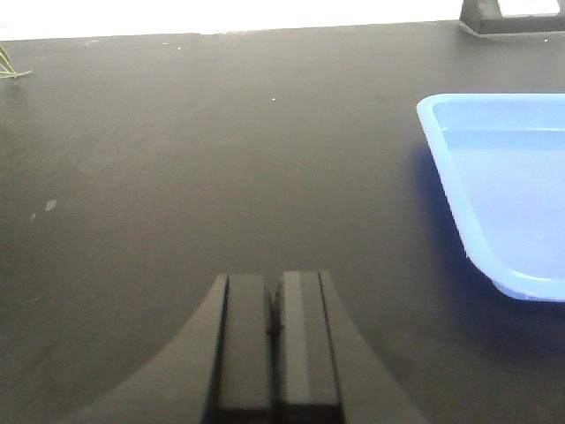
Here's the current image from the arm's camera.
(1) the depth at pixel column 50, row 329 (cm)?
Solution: 26.5 cm.
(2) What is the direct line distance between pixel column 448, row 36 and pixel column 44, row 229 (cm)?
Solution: 61.9 cm.
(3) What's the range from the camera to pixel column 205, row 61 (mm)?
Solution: 644 mm.
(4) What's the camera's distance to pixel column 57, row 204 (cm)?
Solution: 36.9 cm.
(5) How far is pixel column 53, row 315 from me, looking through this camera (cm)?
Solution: 27.3 cm.
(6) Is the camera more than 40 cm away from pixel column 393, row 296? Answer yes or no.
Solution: No.
